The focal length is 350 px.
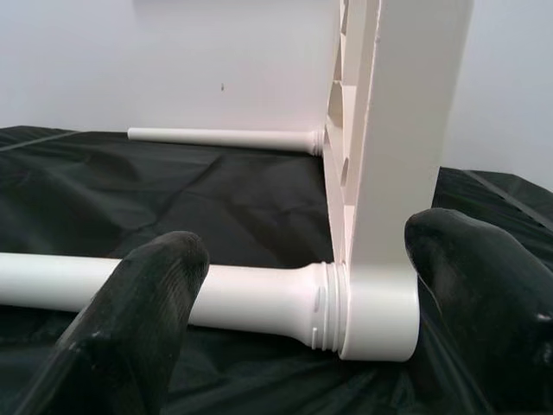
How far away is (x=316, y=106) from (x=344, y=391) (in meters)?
0.521

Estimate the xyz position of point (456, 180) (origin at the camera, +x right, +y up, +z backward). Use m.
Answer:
(0.282, 0.038, -0.551)

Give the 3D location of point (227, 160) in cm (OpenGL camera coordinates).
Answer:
(-7.7, 6.6, -52.6)

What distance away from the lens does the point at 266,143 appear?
1.895 feet

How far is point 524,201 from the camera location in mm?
495

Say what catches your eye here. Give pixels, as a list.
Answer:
- corner socket [381,316]

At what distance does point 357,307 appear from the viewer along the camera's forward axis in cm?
15.9

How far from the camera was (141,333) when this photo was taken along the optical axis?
6.0 cm

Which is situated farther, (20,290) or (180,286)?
(20,290)

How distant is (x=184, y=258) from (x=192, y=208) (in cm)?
25.0

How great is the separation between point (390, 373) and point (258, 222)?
0.174 metres

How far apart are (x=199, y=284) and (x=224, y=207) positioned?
0.243 metres

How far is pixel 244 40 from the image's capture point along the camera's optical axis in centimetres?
58.7

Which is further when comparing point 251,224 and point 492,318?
point 251,224

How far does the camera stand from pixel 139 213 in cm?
30.8

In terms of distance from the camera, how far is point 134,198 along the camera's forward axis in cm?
34.0

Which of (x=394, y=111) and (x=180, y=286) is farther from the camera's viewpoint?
(x=394, y=111)

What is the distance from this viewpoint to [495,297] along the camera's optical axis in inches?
2.48
